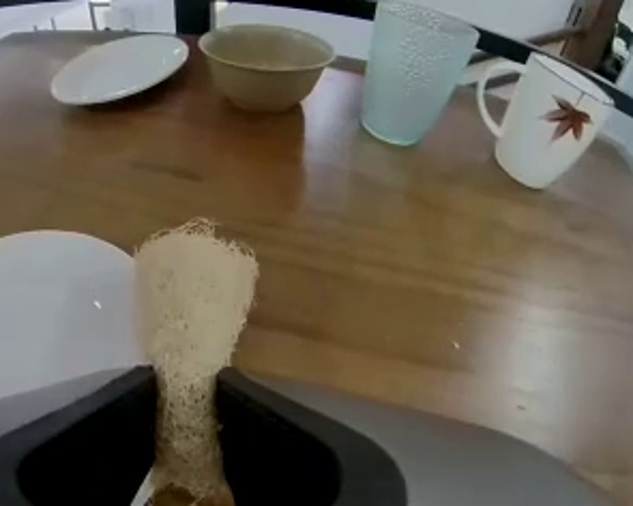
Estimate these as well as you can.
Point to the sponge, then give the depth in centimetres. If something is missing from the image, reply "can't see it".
(192, 322), 10.3 cm
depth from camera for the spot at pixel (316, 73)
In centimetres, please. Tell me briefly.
23.4 cm.
